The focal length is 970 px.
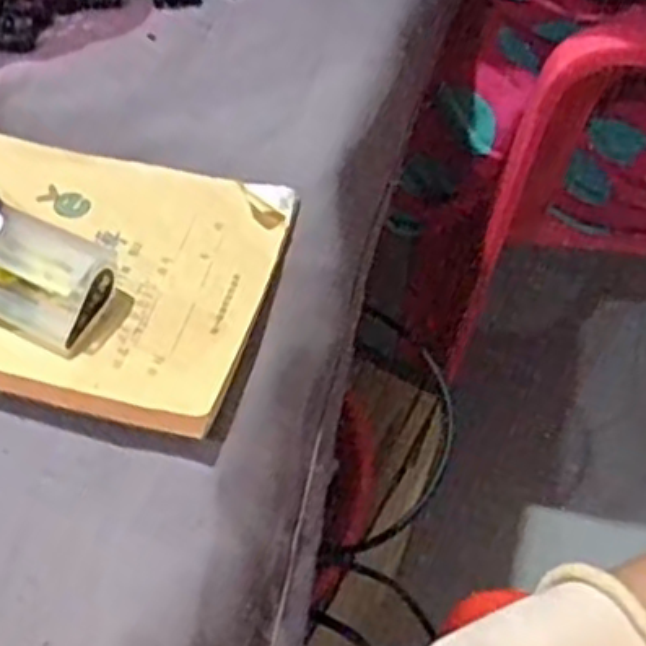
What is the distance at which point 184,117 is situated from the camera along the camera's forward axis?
0.51m

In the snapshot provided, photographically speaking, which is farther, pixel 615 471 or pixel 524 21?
pixel 615 471

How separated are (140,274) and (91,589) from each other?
0.14 m

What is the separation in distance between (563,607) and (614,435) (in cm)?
77.4

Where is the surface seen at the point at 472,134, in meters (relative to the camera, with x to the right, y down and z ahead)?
(0.104, -0.134, 0.703)

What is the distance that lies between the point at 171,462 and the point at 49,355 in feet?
0.23

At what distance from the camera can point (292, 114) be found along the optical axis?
51.1 cm

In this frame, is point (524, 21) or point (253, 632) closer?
point (253, 632)

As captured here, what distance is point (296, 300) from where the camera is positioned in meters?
0.46

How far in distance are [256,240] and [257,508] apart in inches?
4.89

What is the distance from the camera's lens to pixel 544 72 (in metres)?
0.71

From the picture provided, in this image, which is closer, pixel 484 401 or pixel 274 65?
pixel 274 65

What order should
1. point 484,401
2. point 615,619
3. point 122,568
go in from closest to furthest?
1. point 615,619
2. point 122,568
3. point 484,401

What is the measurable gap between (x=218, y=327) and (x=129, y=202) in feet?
0.29

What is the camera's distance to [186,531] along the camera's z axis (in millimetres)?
377

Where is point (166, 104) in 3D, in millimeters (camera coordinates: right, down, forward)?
(-85, -118, 515)

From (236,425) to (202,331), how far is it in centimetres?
4.7

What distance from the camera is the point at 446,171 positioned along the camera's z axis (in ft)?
2.42

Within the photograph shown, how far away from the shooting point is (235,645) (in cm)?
37.7

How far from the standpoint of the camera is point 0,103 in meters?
0.50

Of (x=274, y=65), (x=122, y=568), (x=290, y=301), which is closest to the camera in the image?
(x=122, y=568)

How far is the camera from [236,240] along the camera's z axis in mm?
451

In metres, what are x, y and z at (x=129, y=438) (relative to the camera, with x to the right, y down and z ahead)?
(-0.080, 0.048, 0.397)
